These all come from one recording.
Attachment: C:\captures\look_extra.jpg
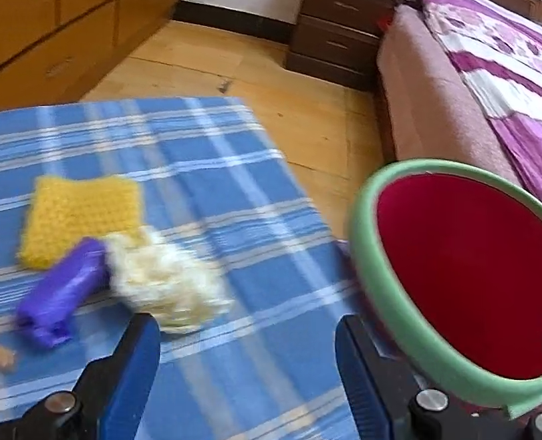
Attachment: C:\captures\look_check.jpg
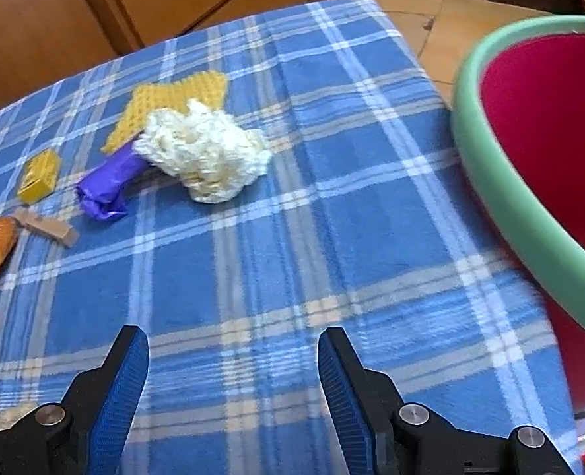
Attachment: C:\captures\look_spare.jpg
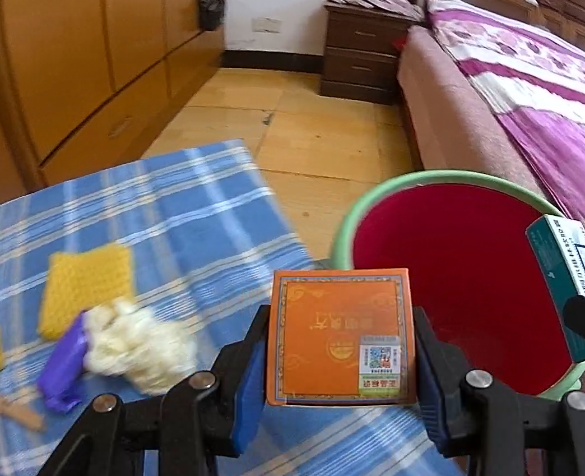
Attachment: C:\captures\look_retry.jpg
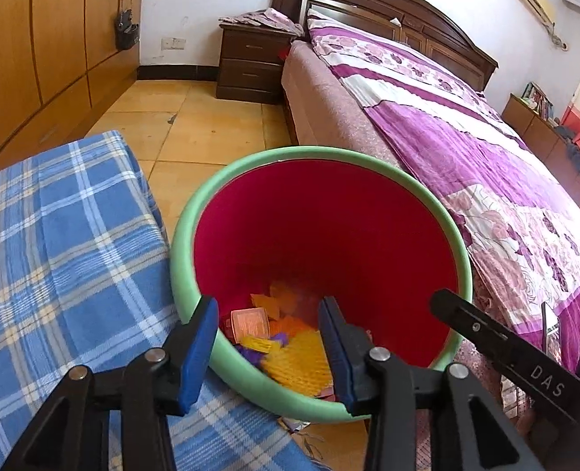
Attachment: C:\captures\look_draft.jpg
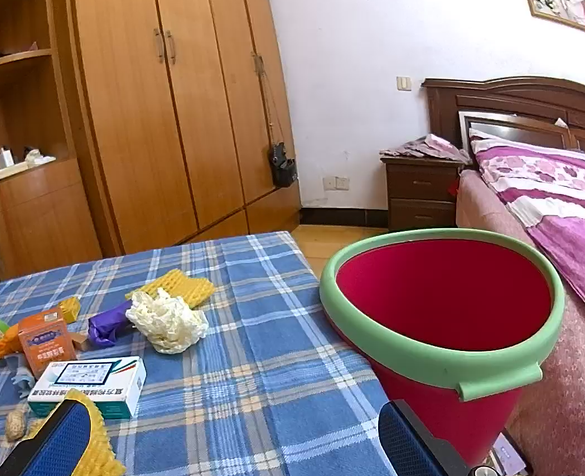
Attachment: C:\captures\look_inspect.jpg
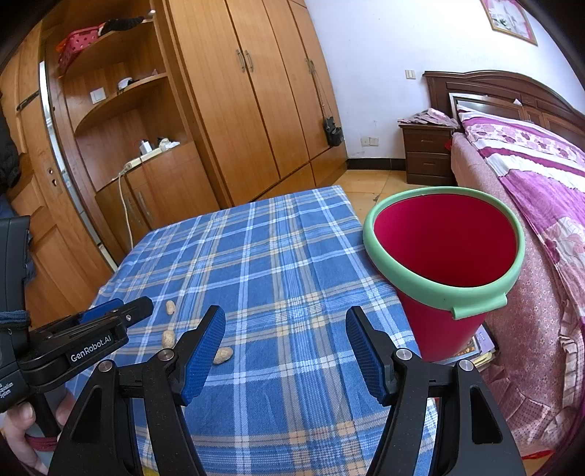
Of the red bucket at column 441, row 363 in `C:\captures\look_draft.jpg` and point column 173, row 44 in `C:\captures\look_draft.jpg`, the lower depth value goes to the red bucket at column 441, row 363 in `C:\captures\look_draft.jpg`.
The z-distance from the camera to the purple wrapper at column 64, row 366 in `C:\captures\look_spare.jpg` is 0.175 metres.
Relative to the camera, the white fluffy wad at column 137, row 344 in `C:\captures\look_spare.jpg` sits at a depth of 0.183 metres.
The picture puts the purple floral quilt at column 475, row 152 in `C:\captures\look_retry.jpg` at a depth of 0.709 metres.
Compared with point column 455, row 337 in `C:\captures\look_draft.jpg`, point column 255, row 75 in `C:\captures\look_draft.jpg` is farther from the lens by 1.360 metres.
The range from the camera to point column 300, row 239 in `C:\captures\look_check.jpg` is 0.192 metres.
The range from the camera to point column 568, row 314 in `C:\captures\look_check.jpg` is 0.139 metres.
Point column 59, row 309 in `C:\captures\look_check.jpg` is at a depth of 0.198 metres.
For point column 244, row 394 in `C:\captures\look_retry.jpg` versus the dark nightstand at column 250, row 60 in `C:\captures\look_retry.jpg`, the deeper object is the dark nightstand at column 250, row 60 in `C:\captures\look_retry.jpg`.
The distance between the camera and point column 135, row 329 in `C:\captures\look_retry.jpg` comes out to 0.147 metres.
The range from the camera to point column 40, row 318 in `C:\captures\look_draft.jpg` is 0.231 metres.
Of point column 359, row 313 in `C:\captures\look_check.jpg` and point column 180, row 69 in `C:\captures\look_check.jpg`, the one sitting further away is point column 180, row 69 in `C:\captures\look_check.jpg`.
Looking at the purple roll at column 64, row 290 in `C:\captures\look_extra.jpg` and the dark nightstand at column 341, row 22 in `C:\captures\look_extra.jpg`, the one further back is the dark nightstand.
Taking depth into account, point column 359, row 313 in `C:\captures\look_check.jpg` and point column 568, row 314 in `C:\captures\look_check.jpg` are 0.091 metres apart.
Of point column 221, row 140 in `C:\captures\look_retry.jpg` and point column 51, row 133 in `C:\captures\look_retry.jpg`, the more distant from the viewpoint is point column 221, row 140 in `C:\captures\look_retry.jpg`.
